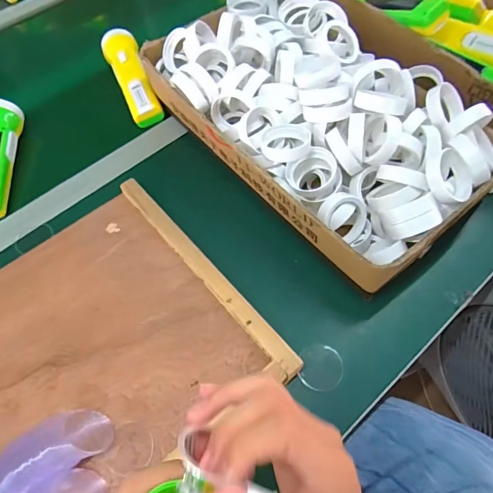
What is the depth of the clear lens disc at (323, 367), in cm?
38.9
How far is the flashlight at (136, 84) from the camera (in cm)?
58.6
